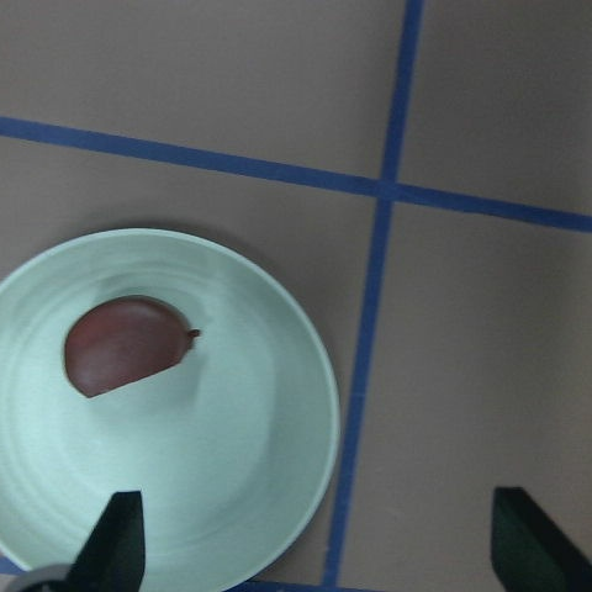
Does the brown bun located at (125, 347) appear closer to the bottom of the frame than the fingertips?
No
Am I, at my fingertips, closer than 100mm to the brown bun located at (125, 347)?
No
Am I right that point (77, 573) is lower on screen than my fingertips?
Yes
